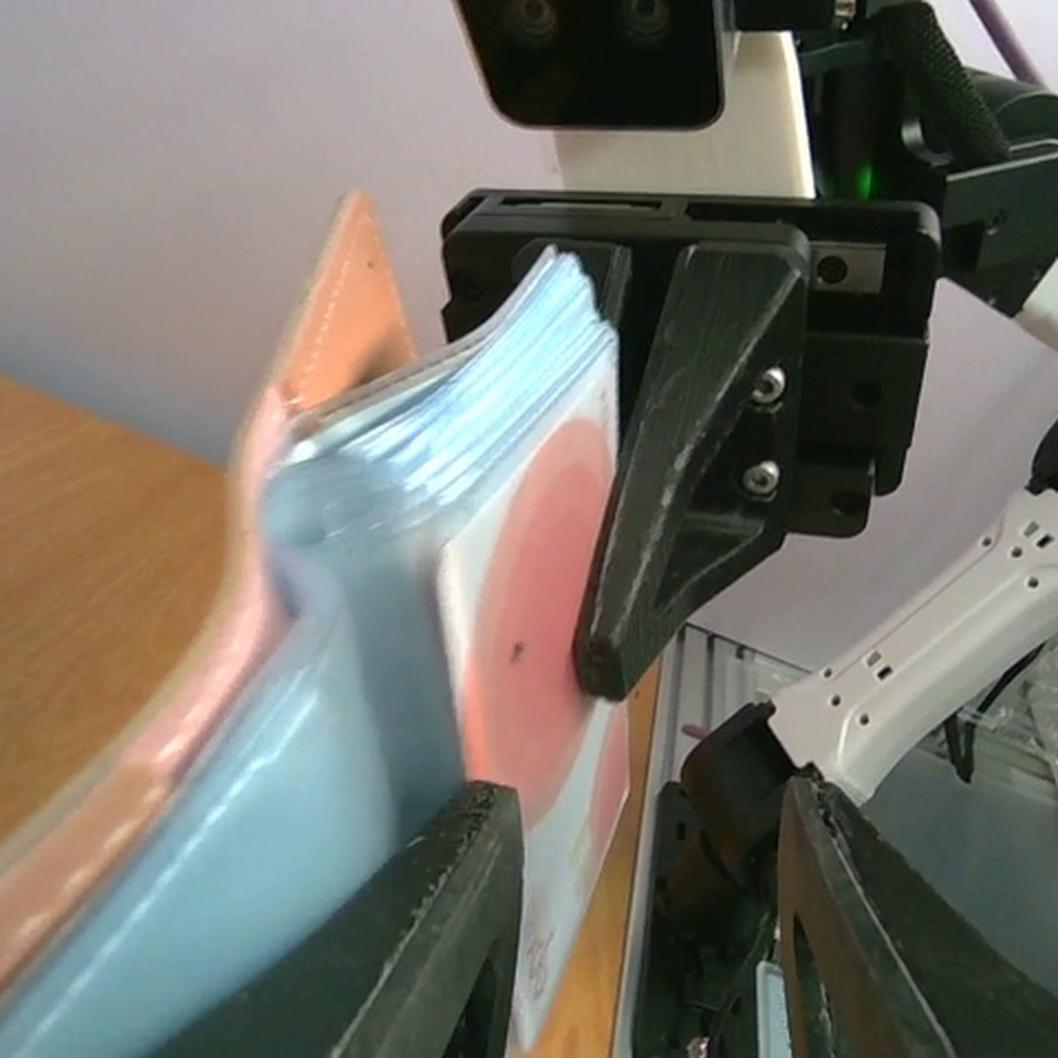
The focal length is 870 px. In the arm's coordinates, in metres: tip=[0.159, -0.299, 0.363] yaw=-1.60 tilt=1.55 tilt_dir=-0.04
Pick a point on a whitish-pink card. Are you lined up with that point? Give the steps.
Whitish-pink card: at (530, 598)
Going straight down, the gripper lands at: (528, 1041)
Offset right in the picture ~ -0.020 m
Offset up in the picture ~ 0.013 m
Picture right, in the arm's axes = (cos(yaw), sin(yaw)) = (cos(-1.60), sin(-1.60)) = (-0.029, -1.000)
Picture up, in the arm's axes = (-sin(yaw), cos(yaw)) = (1.000, -0.029)
Move = offset right * picture right + offset up * picture up = -0.020 * (-0.029, -1.000) + 0.013 * (1.000, -0.029) = (0.014, 0.020) m
Target = tip + move = (0.159, -0.299) + (0.014, 0.020) = (0.173, -0.279) m
Distance to move = sqrt(0.014**2 + 0.020**2) = 0.024 m
Lined up (within 0.02 m)? 0.024 >= 0.02, so no
